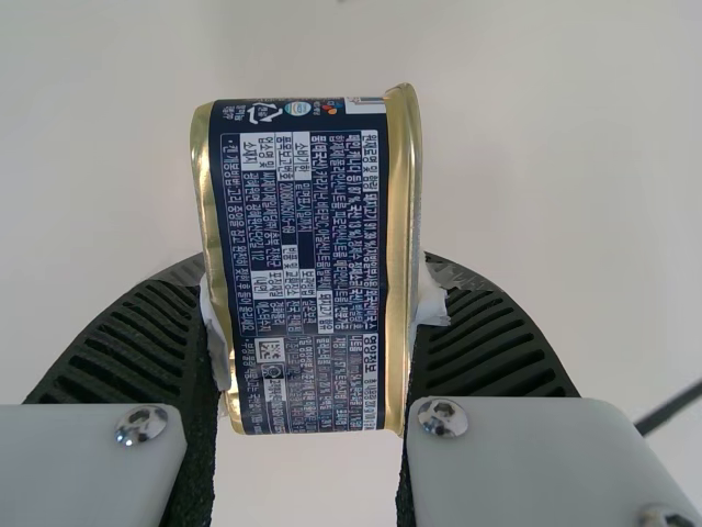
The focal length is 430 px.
Check which of the spot at column 142, row 262 and the spot at column 215, row 209 is farther from the camera. Return JSON.
Answer: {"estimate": "spot at column 142, row 262"}
Check whether the distance from the camera to the spot at column 222, row 497 is below 100 mm. Return JSON.
Answer: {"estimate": false}
Depth check: is the spot at column 516, row 223 in front of the spot at column 386, row 264 from the camera's point of view? Return JSON.
Answer: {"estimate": false}
Who's farther from the camera here, the spot at column 488, row 66 or the spot at column 55, row 259? Return JSON.
Answer: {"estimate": "spot at column 488, row 66"}
So how far is the spot at column 142, row 262 from the spot at column 222, row 497? Give it in mm. Return JSON.
Answer: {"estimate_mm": 149}
Compute the norm of the vector from the spot at column 488, row 66 to the spot at column 386, row 264. Give it in mm. Return JSON.
Answer: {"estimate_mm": 176}
